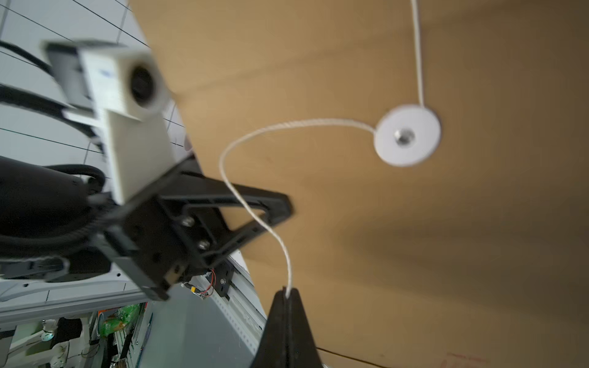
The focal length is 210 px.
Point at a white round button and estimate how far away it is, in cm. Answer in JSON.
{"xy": [408, 134], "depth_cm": 9.0}
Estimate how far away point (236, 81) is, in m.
0.100
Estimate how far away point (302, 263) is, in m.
0.159
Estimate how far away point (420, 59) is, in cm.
7.7
